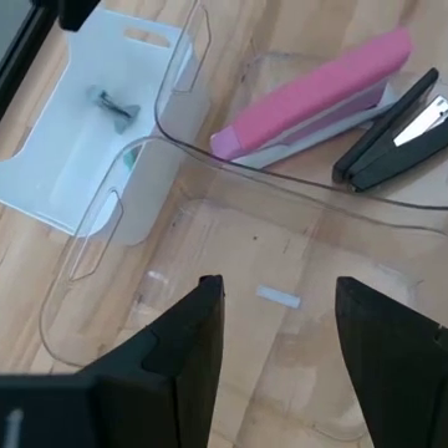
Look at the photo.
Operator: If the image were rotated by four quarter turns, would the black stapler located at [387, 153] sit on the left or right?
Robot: right
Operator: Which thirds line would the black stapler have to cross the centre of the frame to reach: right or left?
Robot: left
